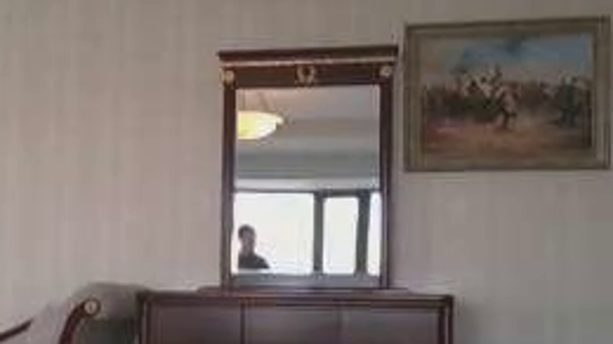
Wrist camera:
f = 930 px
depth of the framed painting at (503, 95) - 365 cm.
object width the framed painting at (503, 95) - 77 cm.
